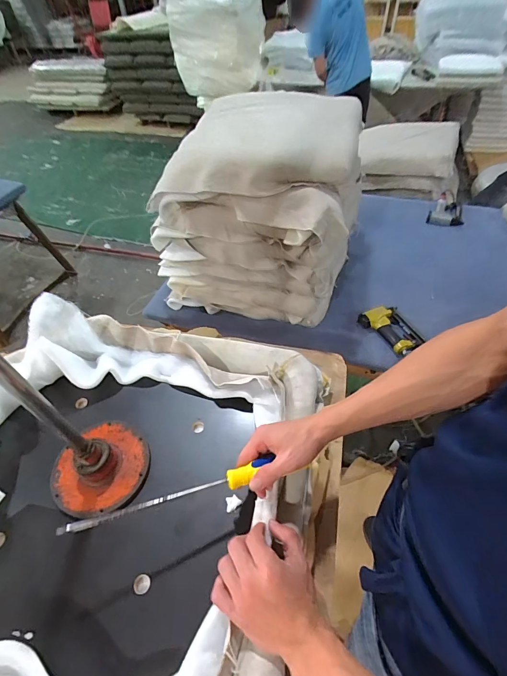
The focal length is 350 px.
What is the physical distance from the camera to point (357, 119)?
1.045m

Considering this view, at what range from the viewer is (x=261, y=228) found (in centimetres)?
90.9

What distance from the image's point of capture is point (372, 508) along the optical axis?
3.960 ft

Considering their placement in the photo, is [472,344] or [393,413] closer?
[472,344]

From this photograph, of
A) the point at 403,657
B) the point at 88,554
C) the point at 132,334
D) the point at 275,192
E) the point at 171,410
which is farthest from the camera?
the point at 275,192

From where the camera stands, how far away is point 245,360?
0.645 metres

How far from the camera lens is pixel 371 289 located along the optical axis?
4.122 feet

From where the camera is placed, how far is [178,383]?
2.069 ft

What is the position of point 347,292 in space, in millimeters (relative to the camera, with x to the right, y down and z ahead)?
(331, -161, 1219)

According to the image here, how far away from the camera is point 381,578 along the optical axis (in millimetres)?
375

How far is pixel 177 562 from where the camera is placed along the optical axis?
1.494ft

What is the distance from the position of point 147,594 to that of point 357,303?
3.298ft

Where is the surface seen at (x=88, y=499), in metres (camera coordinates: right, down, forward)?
(-0.239, 0.234, 0.500)

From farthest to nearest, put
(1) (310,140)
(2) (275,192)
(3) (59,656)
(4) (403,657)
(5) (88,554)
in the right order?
(1) (310,140), (2) (275,192), (5) (88,554), (3) (59,656), (4) (403,657)

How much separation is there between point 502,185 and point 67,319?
1867 mm

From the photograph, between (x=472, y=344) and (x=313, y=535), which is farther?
(x=313, y=535)

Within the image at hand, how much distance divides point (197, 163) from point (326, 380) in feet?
1.986

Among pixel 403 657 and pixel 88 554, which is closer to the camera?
pixel 403 657

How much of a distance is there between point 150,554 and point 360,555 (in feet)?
2.890

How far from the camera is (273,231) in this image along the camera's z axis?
2.952ft

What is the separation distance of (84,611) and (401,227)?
1.525m

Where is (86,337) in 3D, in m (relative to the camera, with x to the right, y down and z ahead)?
(-0.303, -0.001, 0.627)

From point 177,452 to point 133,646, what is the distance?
0.775 feet
